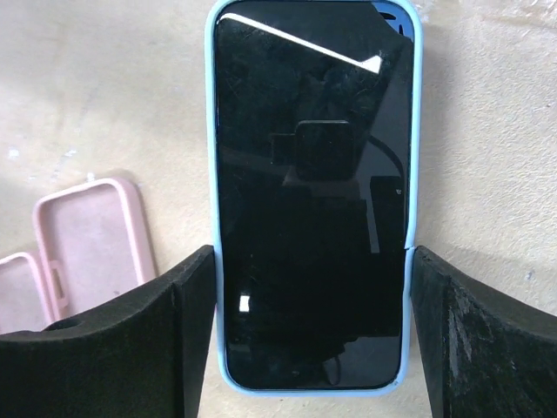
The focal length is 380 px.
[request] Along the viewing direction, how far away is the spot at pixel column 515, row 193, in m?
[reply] 0.136 metres.
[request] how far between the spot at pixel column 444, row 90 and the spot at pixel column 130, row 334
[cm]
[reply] 13.7 centimetres.
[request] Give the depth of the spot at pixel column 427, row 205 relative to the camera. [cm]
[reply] 15.1 centimetres.
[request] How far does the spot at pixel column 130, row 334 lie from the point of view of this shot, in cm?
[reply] 7.9 centimetres.
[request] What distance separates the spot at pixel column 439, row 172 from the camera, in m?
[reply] 0.148 metres.
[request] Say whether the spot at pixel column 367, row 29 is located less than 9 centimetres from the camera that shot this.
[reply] No.
